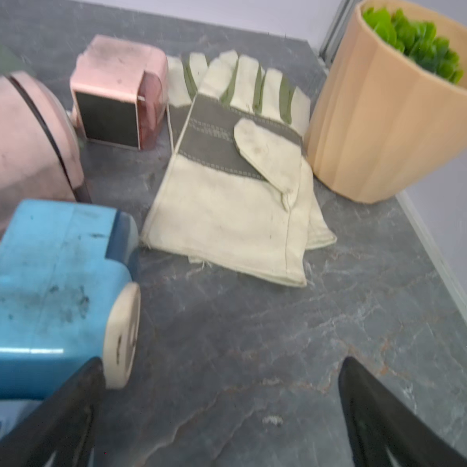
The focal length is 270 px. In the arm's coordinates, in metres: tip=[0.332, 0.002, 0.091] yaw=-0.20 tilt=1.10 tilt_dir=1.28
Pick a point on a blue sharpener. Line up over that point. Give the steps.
Blue sharpener: pixel (51, 289)
Spot straight below the gripper: (197, 396)
Error right in the image ≈ -0.070 m
Error up in the image ≈ 0.031 m
Image right, in the arm's axes = (cos(yaw), sin(yaw)) = (cos(-0.20), sin(-0.20)) = (0.980, -0.199)
Image up, in the arm's axes = (-sin(yaw), cos(yaw)) = (0.199, 0.980)
Move = error right × image right + error up × image up = -0.070 × (0.980, -0.199) + 0.031 × (0.199, 0.980) = (-0.062, 0.044) m
Target = tip + move = (0.332, 0.002) + (-0.062, 0.044) = (0.270, 0.046) m
Length of the move = √((-0.062)² + 0.044²) = 0.076 m
Lined up to begin with (within 0.02 m)? 0.076 ≥ 0.02, so no
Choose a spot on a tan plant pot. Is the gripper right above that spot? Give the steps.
Tan plant pot: pixel (391, 129)
Spot straight below the gripper: (197, 396)
Error right in the image ≈ 0.127 m
Error up in the image ≈ 0.153 m
Image right, in the arm's axes = (cos(yaw), sin(yaw)) = (cos(-0.20), sin(-0.20)) = (0.980, -0.199)
Image up, in the arm's axes = (-sin(yaw), cos(yaw)) = (0.199, 0.980)
Move = error right × image right + error up × image up = 0.127 × (0.980, -0.199) + 0.153 × (0.199, 0.980) = (0.155, 0.125) m
Target = tip + move = (0.332, 0.002) + (0.155, 0.125) = (0.487, 0.127) m
Length of the move = √(0.155² + 0.125²) = 0.199 m
Lined up (within 0.02 m)? 0.199 ≥ 0.02, so no
